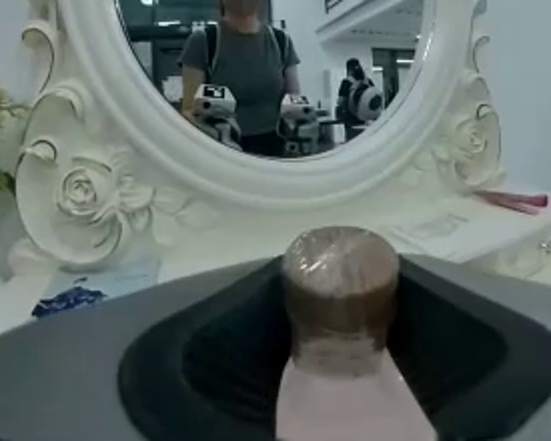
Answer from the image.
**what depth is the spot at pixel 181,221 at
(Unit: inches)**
13.1 inches

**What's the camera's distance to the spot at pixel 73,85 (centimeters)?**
25.2 centimeters

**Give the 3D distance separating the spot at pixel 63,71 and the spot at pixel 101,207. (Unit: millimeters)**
137 millimeters

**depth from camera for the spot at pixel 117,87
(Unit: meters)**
0.260 meters

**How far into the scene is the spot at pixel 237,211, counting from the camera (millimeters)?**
341 millimeters

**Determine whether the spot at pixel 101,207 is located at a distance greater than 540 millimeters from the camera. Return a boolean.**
False

